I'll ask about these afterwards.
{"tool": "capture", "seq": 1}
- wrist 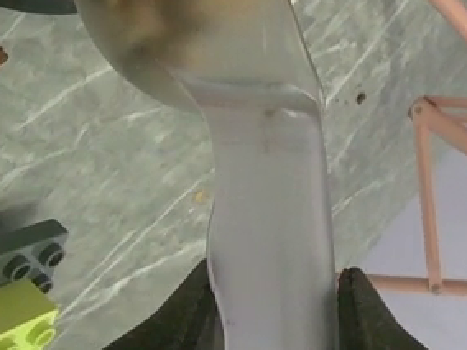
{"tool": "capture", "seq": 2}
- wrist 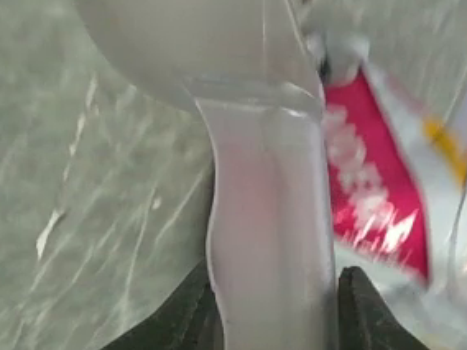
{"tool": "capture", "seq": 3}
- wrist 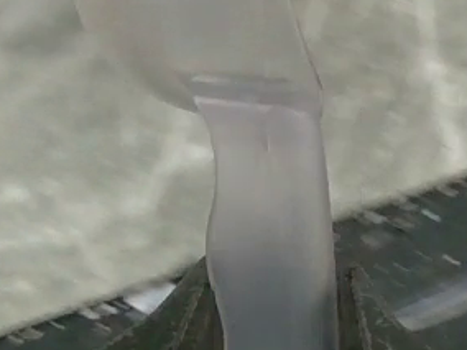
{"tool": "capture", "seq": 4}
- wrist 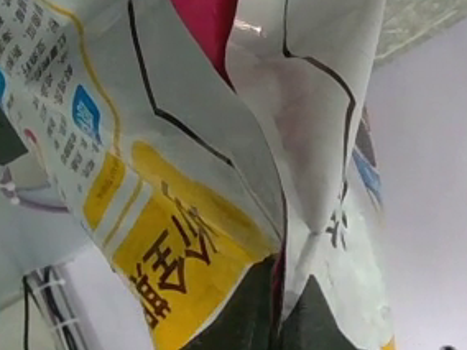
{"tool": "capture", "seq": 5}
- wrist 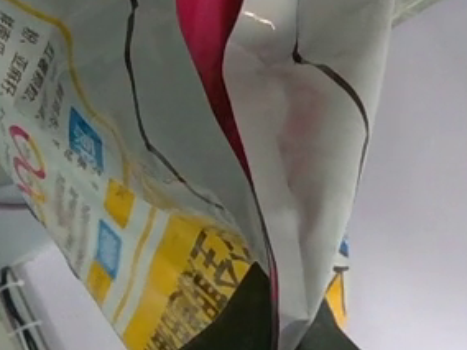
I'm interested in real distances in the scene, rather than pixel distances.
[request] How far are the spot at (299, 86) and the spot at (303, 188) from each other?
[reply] 0.024m
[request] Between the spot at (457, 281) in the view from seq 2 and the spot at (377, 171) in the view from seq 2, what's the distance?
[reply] 0.087m
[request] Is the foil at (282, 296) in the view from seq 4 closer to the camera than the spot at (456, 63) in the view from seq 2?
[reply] yes
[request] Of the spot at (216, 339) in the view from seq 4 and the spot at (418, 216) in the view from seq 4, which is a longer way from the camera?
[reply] the spot at (418, 216) in the view from seq 4
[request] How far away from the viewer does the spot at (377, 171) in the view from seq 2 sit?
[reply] 0.434m
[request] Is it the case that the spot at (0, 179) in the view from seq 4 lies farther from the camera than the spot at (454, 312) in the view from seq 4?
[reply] no
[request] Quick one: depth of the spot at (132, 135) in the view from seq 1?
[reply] 0.317m
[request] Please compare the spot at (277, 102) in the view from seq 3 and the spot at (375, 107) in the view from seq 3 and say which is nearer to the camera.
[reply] the spot at (277, 102) in the view from seq 3
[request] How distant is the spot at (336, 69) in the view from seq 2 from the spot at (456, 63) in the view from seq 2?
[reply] 0.353m
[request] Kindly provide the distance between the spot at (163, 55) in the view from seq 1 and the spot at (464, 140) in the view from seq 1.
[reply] 0.448m
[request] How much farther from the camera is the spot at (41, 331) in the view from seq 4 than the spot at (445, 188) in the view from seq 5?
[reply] 0.125m
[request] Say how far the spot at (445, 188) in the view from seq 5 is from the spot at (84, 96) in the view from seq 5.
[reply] 0.703m
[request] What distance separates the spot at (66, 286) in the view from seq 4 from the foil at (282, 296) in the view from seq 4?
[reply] 0.876m
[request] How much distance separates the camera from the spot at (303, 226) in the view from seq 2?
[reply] 0.134m
